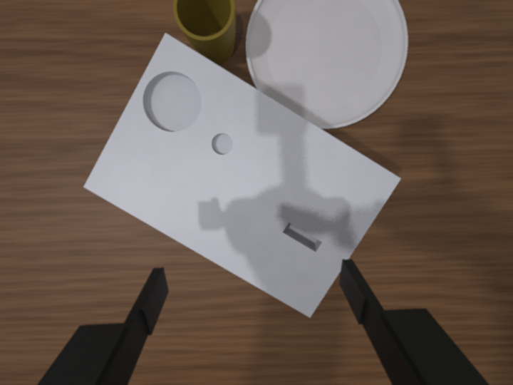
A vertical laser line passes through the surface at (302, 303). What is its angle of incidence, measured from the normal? 0°.
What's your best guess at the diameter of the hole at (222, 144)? 1.7 cm.
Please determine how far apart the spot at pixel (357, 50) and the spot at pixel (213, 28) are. 14.9 cm.
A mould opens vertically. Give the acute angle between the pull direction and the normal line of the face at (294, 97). 1°.
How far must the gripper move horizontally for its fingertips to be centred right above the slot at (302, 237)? 4.0 cm.
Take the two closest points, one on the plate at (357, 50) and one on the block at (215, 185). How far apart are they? 0.8 cm.
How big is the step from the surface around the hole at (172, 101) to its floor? 0.7 cm.
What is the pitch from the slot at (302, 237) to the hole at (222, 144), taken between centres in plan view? 9.8 cm.
